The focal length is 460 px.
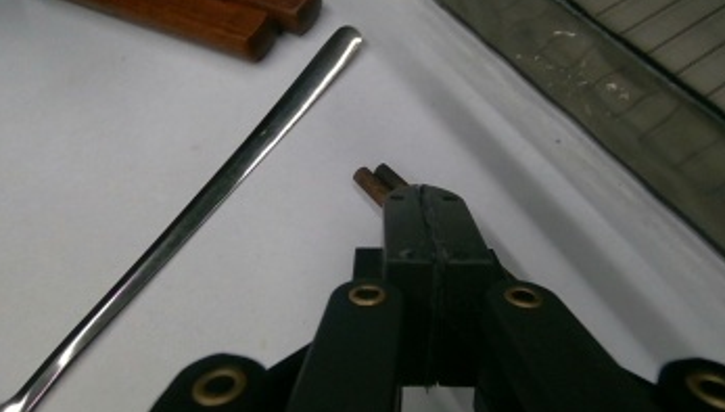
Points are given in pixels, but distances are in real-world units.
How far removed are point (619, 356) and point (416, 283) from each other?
2.25 inches

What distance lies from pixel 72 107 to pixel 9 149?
0.072ft

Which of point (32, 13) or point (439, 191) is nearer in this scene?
point (439, 191)

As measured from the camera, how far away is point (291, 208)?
0.122m

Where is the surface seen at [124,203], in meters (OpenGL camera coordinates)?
(-0.067, 0.001, -0.129)

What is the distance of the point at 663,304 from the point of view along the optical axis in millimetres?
101

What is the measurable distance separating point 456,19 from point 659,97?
2.84 inches

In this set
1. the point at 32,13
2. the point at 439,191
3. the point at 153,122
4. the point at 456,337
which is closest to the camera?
the point at 456,337

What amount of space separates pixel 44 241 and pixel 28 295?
1.5 cm

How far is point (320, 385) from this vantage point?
0.170 ft

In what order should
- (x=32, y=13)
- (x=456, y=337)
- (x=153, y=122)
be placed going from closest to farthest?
1. (x=456, y=337)
2. (x=153, y=122)
3. (x=32, y=13)

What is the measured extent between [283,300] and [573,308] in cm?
6.8

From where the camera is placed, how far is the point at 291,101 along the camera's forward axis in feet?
0.452

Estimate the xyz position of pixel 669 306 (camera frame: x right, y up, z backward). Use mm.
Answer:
(69, -22, -100)

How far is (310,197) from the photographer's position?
0.123 meters

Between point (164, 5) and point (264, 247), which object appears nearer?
point (264, 247)

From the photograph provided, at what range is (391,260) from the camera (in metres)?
0.072

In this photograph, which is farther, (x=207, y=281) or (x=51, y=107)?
(x=51, y=107)

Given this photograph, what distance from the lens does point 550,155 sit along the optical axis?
120 millimetres

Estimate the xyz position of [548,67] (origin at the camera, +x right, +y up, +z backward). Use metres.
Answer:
(0.050, 0.037, -0.119)

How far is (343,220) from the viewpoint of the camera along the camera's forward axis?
11.9 cm

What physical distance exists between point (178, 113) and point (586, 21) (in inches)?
4.58

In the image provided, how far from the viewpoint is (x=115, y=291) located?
117mm
